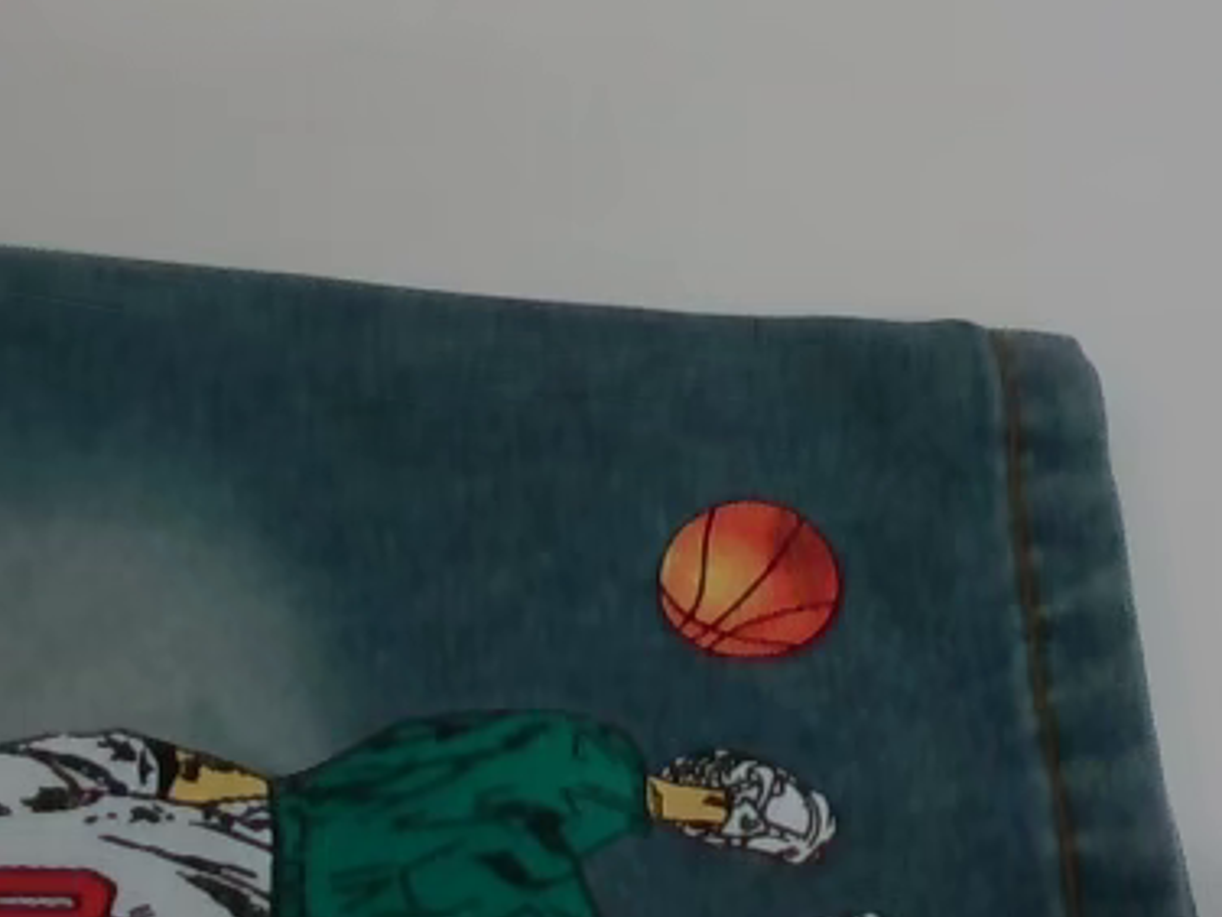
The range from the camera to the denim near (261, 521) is 29.4 centimetres.
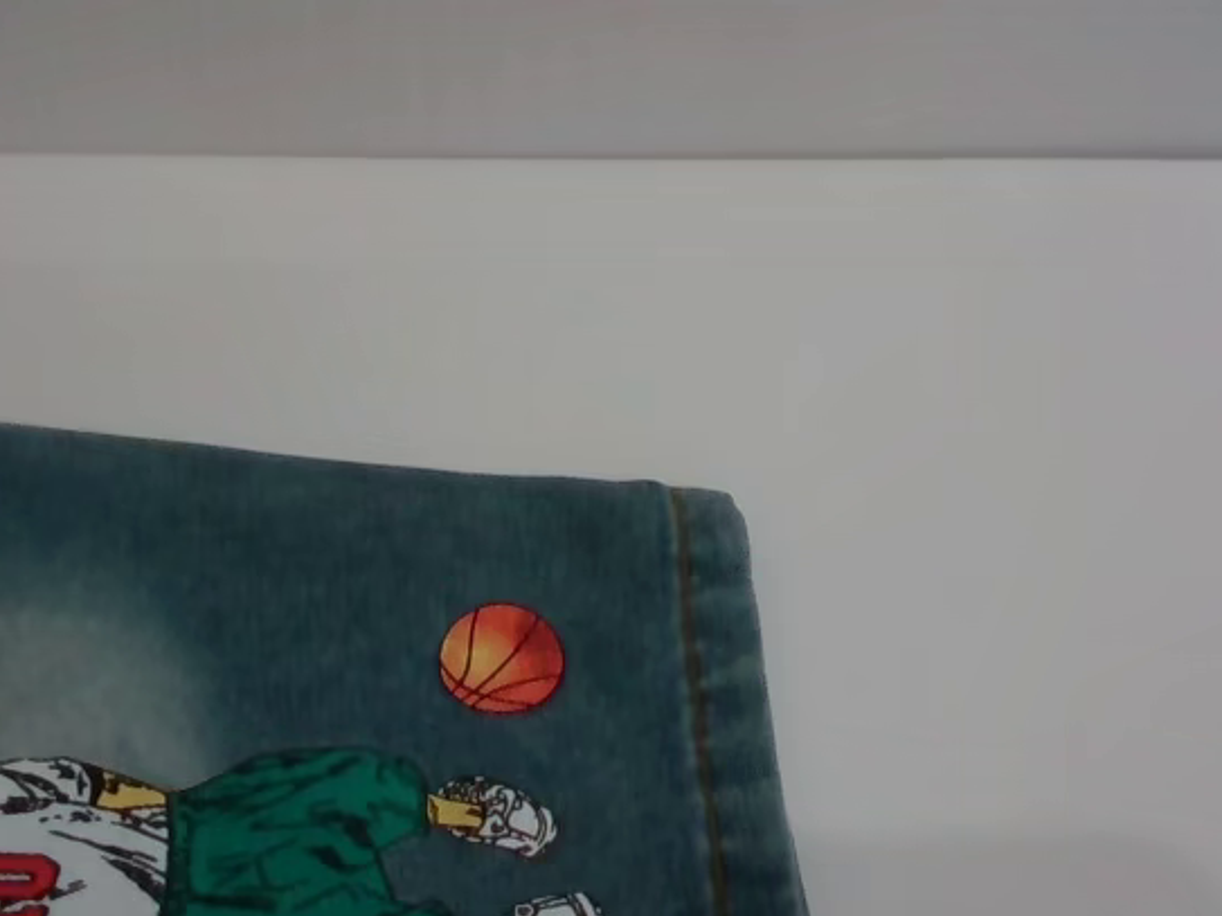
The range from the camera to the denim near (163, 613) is 29.6 centimetres.
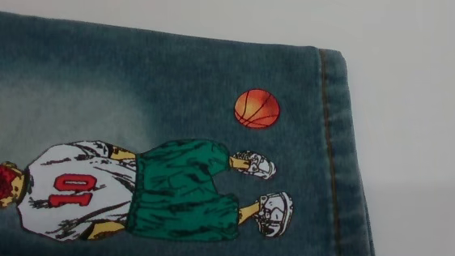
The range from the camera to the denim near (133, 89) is 29.5 centimetres.
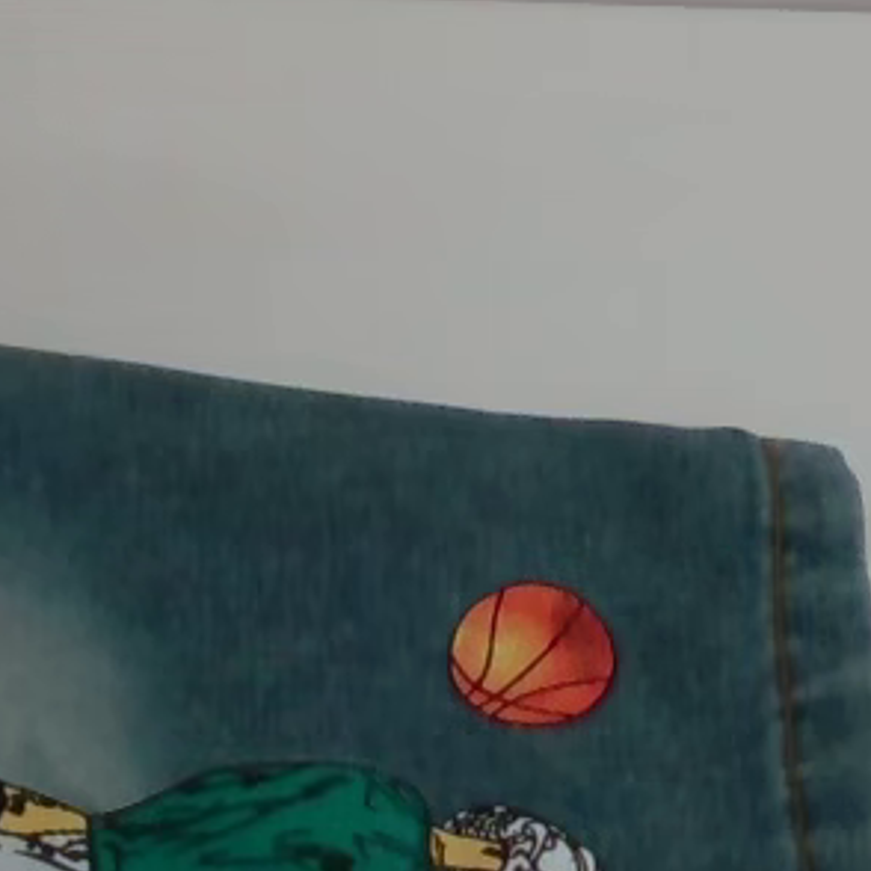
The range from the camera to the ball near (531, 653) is 29.3 centimetres.
